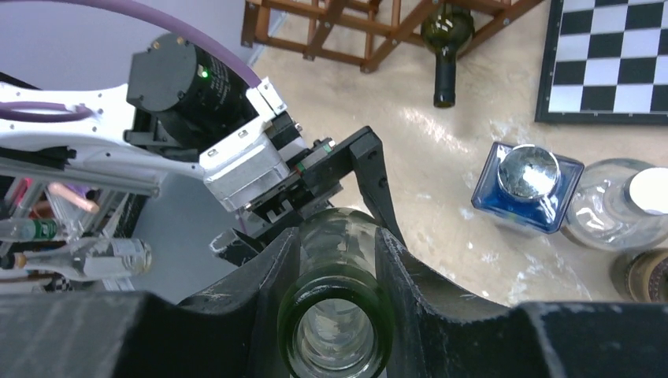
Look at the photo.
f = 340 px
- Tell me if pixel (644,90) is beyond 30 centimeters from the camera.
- yes
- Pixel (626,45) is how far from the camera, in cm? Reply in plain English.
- The range from the camera to pixel (626,45) is 43.1 centimeters.
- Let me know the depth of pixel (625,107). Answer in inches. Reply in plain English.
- The distance between the lens and pixel (625,107) is 16.7 inches.
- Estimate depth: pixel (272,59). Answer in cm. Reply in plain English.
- The distance from the camera to pixel (272,59) is 73.3 centimeters.
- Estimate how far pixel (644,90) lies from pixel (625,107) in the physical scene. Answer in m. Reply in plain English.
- The segment joining pixel (625,107) and pixel (644,90) has a length of 0.028 meters.
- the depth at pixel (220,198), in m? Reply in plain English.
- Pixel (220,198) lies at roughly 0.184 meters from the camera.
